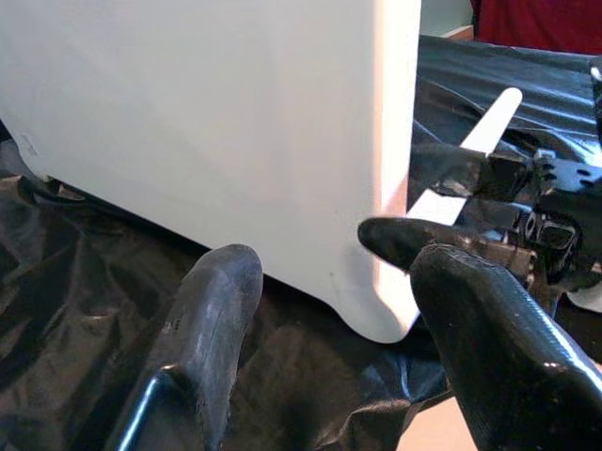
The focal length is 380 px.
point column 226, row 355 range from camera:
2.9 inches
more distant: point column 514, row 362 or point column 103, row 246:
Point column 103, row 246
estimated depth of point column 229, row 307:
3.0 inches
